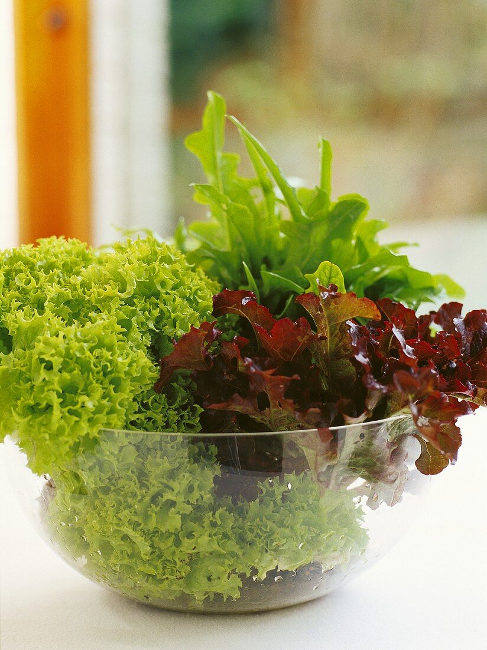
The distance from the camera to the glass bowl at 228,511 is 60.6 centimeters.
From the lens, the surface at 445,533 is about 81.9 centimeters away.
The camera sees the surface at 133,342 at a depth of 62.8 centimeters.
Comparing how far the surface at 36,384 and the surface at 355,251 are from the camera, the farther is the surface at 355,251.
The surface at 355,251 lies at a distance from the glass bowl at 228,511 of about 27.2 centimeters.
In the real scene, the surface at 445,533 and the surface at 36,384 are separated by 39.8 centimeters, point to point.
